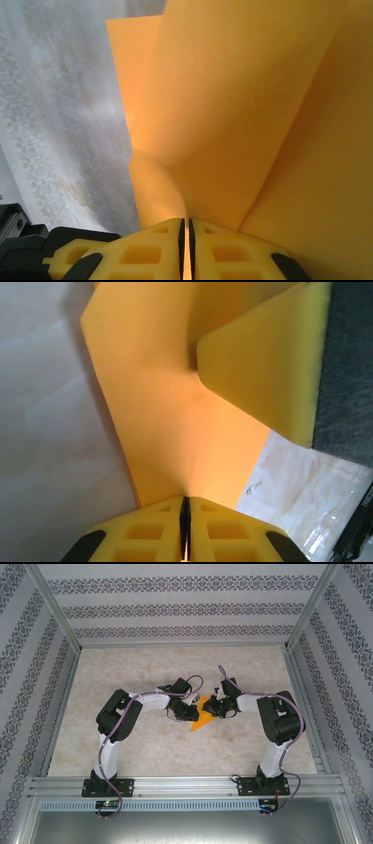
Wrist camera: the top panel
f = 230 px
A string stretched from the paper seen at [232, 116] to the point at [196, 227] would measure 0.042m.
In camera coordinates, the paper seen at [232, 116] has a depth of 0.062m.
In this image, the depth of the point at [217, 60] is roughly 0.061m.
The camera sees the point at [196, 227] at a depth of 0.080m.
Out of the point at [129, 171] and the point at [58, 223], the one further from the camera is the point at [58, 223].
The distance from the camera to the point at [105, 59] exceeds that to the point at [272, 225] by 0.037m.
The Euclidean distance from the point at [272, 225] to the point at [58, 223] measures 0.349m.
